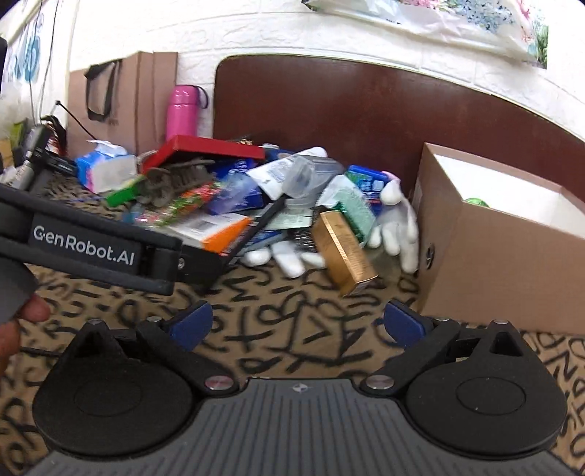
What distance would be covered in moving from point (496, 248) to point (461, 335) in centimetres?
14.3

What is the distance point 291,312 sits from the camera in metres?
0.22

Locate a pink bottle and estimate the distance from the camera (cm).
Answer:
(182, 112), 46.3 cm

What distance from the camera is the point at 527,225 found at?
16.0 centimetres

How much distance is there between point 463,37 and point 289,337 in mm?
510

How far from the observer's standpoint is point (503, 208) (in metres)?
0.39

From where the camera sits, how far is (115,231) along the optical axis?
8.1 cm

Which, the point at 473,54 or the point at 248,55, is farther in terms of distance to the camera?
the point at 248,55

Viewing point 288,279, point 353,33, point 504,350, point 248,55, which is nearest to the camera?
point 504,350

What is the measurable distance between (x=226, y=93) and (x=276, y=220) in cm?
33.3

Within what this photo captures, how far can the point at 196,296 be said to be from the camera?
0.23 metres

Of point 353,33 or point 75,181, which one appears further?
point 75,181

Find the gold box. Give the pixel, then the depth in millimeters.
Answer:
(342,253), 251 millimeters

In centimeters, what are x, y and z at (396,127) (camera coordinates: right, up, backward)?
(16.0, 18.1, -40.6)

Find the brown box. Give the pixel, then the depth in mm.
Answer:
(505, 256), 180 mm

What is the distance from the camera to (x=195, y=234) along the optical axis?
0.25 metres

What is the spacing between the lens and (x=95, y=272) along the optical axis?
76 mm

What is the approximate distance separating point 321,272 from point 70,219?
0.768 ft

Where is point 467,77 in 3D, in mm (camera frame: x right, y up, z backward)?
(292, 278, -352)

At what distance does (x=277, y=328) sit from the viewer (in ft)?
0.68
